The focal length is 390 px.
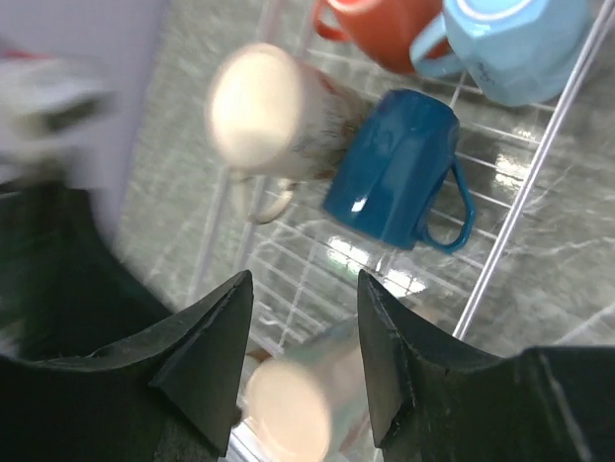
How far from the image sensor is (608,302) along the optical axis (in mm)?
300

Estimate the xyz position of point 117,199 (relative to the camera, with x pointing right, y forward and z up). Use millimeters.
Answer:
(-351, 722, 58)

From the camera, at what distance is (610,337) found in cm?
29.9

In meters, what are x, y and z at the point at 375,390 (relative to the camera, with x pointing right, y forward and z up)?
(0.017, 0.099, -0.041)

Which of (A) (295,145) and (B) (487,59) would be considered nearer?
(B) (487,59)

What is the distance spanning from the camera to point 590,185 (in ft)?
0.999

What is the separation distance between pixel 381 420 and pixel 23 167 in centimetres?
19.2

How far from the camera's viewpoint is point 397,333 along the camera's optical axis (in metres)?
0.085

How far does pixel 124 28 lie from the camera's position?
0.612 meters

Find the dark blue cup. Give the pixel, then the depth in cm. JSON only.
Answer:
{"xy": [394, 169], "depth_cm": 27.7}

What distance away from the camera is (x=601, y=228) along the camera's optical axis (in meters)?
0.301

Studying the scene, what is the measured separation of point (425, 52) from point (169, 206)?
48.2 centimetres

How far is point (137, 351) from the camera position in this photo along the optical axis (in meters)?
0.075

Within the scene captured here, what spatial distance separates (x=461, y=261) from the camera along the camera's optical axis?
36.6cm

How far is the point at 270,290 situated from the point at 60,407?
1.533 feet

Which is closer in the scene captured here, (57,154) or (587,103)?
(57,154)

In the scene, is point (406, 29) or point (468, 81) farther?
point (468, 81)

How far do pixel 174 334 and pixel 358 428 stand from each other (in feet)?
0.699
